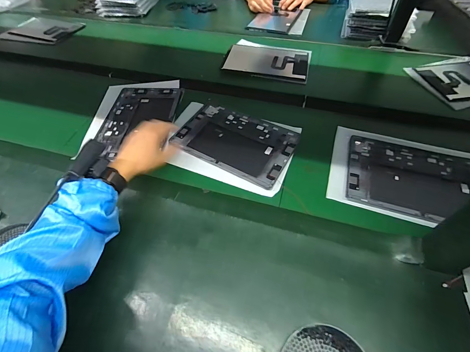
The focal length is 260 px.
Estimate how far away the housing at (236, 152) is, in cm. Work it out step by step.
Edge pixels: (179, 126), (290, 163)
Actual span ≈ 26.0 cm
Span in the image = √((290 − 179)² + (163 − 126)²) = 117 px
Depth = focal length × actual span ÷ span in the image = 260 × 26.0 ÷ 117 = 57.8 cm
